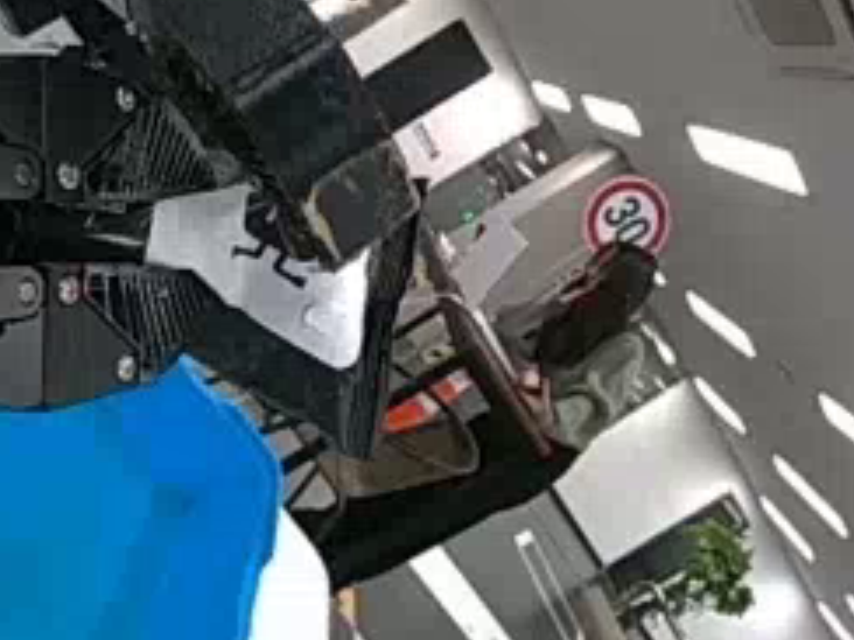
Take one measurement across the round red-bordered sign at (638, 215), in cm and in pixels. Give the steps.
Actual span ≈ 40.7 cm
Opposite edges: (586, 215), (670, 215)
Span in pixels = 670 − 586 = 84 px
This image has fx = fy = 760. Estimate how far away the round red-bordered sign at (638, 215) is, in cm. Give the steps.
Distance = focal length × actual span / span in pixels = 760 × 40.7 / 84 = 368.2 cm
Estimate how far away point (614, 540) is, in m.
6.942
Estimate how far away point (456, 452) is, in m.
2.017
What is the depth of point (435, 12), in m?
7.167
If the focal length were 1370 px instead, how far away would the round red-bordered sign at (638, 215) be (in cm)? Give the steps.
Distance = focal length × actual span / span in pixels = 1370 × 40.7 / 84 = 663.8 cm
